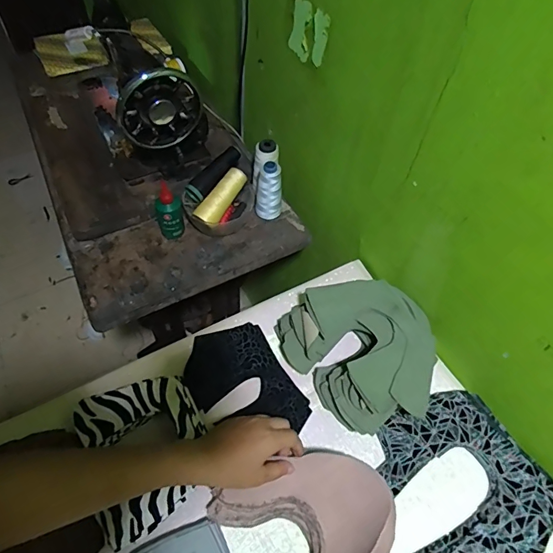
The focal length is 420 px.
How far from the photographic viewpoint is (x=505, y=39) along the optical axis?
0.35 m

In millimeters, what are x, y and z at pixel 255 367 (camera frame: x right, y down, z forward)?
(-30, 124, 595)

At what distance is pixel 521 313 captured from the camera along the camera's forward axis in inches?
18.41

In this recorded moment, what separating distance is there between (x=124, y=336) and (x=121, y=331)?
21mm

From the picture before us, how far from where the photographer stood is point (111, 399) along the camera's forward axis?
52.1 cm

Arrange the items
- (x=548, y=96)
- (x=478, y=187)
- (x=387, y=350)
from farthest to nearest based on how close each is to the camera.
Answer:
(x=387, y=350) > (x=478, y=187) > (x=548, y=96)

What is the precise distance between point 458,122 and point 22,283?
4.915ft

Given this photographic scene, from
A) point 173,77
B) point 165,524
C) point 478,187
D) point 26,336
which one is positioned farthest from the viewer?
point 26,336

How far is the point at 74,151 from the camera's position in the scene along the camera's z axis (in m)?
0.80

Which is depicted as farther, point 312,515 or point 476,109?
point 312,515

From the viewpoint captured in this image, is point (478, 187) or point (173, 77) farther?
point (173, 77)

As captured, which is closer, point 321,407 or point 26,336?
point 321,407

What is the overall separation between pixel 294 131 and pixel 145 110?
26.6 centimetres

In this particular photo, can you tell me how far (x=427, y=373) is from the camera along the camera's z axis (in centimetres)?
55.8

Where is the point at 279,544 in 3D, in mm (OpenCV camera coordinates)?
(2, 296, 497)

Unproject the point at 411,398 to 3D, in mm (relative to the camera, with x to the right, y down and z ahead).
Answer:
(164, 147, 534)

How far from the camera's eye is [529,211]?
1.345 ft

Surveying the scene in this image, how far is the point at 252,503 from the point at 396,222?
0.40 metres

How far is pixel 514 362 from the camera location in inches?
19.85

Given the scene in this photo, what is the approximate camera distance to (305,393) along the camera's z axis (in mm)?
588

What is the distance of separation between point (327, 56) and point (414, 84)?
0.580ft

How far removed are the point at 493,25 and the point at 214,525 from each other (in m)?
0.56

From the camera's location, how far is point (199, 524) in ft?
1.58
